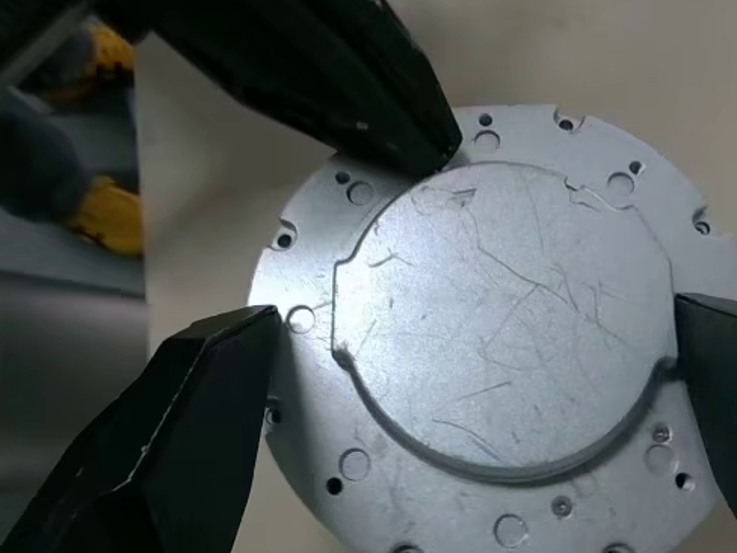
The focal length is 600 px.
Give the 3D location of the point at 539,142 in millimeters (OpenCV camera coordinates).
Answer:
(31, -24, 105)

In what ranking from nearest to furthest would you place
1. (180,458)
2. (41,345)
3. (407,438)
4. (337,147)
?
(180,458) → (407,438) → (337,147) → (41,345)

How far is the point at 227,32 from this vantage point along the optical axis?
0.327 feet

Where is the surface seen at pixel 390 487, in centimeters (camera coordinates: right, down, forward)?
(0.3, 3.2, 9.1)

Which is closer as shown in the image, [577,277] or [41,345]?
[577,277]

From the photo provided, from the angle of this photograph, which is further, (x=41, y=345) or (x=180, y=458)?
(x=41, y=345)

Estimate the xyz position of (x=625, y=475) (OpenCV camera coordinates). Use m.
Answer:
(0.039, 0.030, 0.088)

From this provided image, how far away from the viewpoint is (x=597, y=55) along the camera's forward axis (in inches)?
6.09

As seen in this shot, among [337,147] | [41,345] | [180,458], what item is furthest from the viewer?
[41,345]

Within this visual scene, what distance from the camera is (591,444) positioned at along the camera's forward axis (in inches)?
3.44

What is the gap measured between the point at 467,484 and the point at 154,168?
0.388ft

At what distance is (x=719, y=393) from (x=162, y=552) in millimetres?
74

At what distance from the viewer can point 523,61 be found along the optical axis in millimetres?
156

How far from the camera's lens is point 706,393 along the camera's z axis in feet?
0.28

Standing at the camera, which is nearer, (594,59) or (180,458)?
(180,458)

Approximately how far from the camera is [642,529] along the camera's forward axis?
0.282ft

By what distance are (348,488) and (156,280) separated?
0.09 meters

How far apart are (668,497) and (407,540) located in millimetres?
39

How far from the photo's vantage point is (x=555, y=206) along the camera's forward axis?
0.10 meters

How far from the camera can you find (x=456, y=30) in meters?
0.16

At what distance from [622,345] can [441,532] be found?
1.56 inches

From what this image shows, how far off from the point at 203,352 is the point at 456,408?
39mm

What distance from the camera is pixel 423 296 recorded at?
97mm
